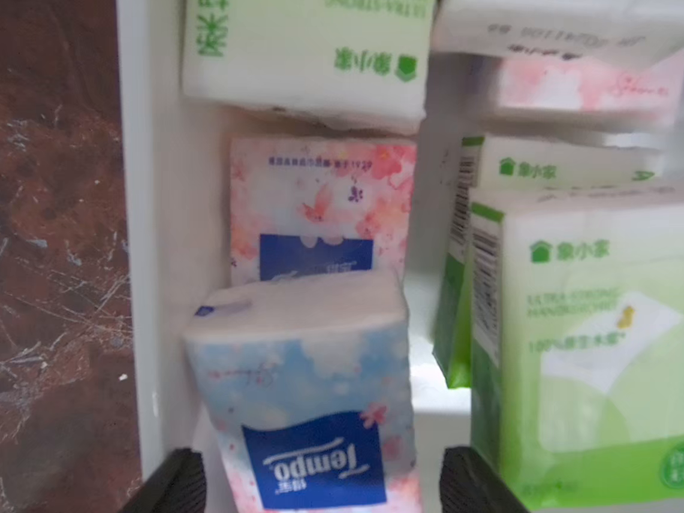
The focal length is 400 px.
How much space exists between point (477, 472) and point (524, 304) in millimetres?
34

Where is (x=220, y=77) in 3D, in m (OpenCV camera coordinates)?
(-0.025, -0.034, 0.080)

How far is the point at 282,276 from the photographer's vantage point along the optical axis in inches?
4.60

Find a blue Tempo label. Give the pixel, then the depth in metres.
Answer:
(317, 466), 0.101 metres

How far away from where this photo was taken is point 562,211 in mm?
88

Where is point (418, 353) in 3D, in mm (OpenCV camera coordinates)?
(28, 34, 156)

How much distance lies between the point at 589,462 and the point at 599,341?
2.9 cm

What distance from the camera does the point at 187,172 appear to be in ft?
0.304

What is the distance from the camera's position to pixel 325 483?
0.103m

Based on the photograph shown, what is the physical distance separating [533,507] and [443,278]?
0.066 m

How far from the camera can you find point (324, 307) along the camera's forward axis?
94mm

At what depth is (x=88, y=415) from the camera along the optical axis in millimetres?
157

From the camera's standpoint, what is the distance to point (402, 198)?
0.114m

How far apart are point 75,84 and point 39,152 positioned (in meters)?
0.026

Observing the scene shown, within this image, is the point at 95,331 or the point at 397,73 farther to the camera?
the point at 95,331

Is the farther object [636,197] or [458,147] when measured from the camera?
[458,147]

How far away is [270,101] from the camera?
82 mm

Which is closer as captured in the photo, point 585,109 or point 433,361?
point 585,109
